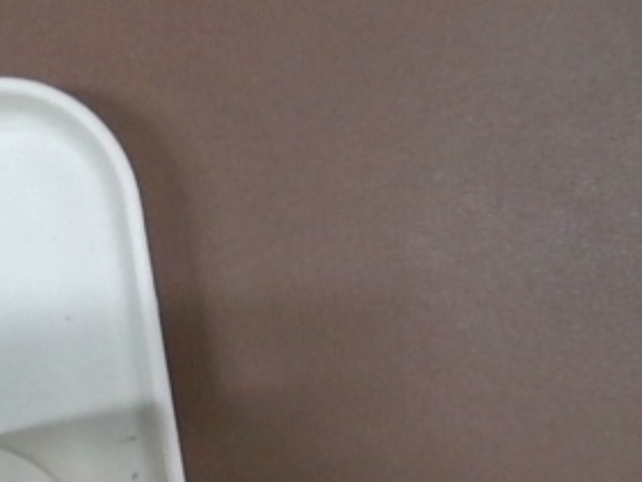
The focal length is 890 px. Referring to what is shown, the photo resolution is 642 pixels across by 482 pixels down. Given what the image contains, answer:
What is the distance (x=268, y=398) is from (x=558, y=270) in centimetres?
7.0

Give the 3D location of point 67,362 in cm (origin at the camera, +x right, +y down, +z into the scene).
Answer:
(-5.8, 2.8, 19.7)

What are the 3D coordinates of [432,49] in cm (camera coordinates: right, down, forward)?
(2.4, -4.2, 20.5)

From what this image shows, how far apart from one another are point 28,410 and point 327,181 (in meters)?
0.087

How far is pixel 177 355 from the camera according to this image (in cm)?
20.1

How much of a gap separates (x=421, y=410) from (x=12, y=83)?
0.117 metres

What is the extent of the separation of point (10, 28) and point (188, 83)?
4.5 centimetres

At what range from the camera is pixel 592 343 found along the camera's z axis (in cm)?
20.1

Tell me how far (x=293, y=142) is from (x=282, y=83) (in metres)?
0.014

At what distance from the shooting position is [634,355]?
0.201 metres

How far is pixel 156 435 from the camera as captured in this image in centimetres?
19.6

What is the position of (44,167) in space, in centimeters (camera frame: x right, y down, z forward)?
(-6.4, -1.7, 19.9)

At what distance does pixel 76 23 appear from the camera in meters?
0.205

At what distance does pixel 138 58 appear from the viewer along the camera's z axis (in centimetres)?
20.5

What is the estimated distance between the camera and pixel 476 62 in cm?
20.5

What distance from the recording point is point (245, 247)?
202mm

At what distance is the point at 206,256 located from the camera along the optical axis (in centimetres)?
20.2

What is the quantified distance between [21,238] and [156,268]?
0.105 ft
